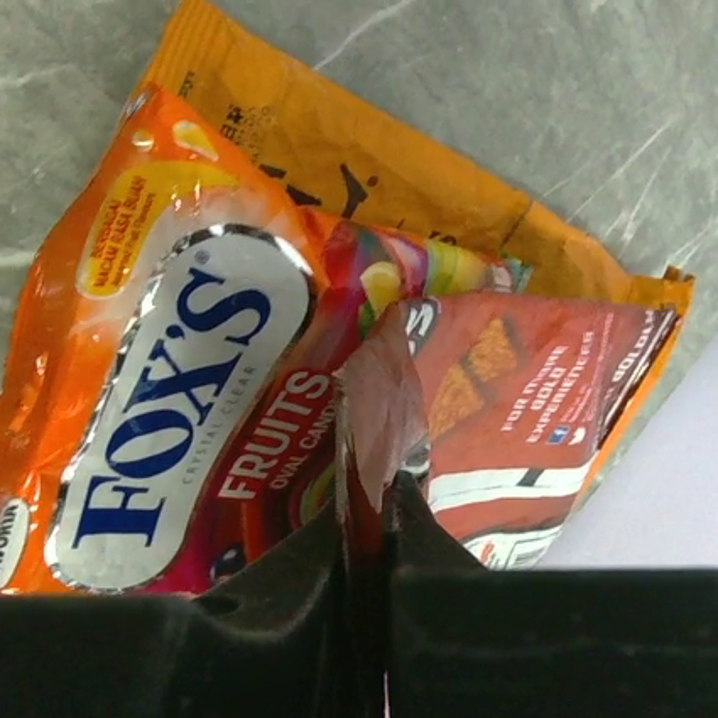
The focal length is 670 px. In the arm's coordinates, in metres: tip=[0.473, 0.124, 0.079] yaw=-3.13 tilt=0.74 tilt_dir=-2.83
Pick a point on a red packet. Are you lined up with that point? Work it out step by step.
Red packet: at (531, 419)
Going straight down, the gripper lands at: (316, 406)
Offset right in the picture ≈ 0.075 m
Offset up in the picture ≈ -0.040 m
Picture right, in the arm's axes = (cos(yaw), sin(yaw)) = (cos(-3.13), sin(-3.13)) = (-1.000, -0.012)
Picture up, in the arm's axes = (-sin(yaw), cos(yaw)) = (0.012, -1.000)
Move = offset right × picture right + offset up × picture up = 0.075 × (-1.000, -0.012) + (-0.040) × (0.012, -1.000) = (-0.075, 0.039) m
Target = tip + move = (0.473, 0.124) + (-0.075, 0.039) = (0.398, 0.163) m
Distance to move = √((-0.075)² + 0.039²) = 0.085 m
Lined up (within 0.02 m)? 0.085 ≥ 0.02, so no
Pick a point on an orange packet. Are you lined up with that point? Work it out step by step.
Orange packet: at (345, 157)
Going straight down, the gripper lands at: (316, 406)
Offset right in the picture ≈ 0.035 m
Offset up in the picture ≈ 0.047 m
Picture right, in the arm's axes = (cos(yaw), sin(yaw)) = (cos(-3.13), sin(-3.13)) = (-1.000, -0.012)
Picture up, in the arm's axes = (-sin(yaw), cos(yaw)) = (0.012, -1.000)
Move = offset right × picture right + offset up × picture up = 0.035 × (-1.000, -0.012) + 0.047 × (0.012, -1.000) = (-0.034, -0.047) m
Target = tip + move = (0.473, 0.124) + (-0.034, -0.047) = (0.439, 0.077) m
Distance to move = √((-0.034)² + (-0.047)²) = 0.058 m
Lined up (within 0.02 m)? 0.058 ≥ 0.02, so no
